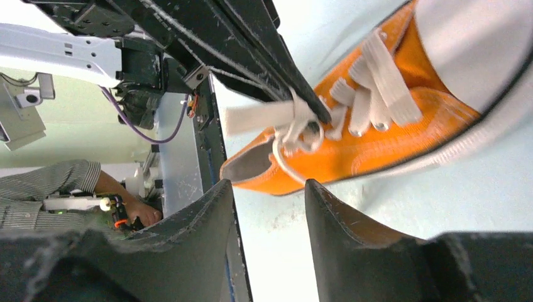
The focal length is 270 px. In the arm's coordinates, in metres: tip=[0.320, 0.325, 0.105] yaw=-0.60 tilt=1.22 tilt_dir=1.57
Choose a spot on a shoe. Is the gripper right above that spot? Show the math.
Shoe: at (390, 145)
Where the gripper would land: (349, 177)
Offset right in the picture ≈ 0.034 m
Offset up in the picture ≈ 0.021 m
Picture right, in the arm's axes = (cos(yaw), sin(yaw)) = (cos(-0.60), sin(-0.60)) = (0.825, -0.565)
Picture up, in the arm's axes = (-sin(yaw), cos(yaw)) = (0.565, 0.825)
Move = offset right · picture right + offset up · picture up = 0.034 · (0.825, -0.565) + 0.021 · (0.565, 0.825) = (0.040, -0.002) m
Target = tip + move = (0.320, 0.325) + (0.040, -0.002) = (0.360, 0.323) m
Distance to move = √(0.040² + (-0.002)²) = 0.040 m
Lined up (within 0.02 m)? 0.040 ≥ 0.02, so no
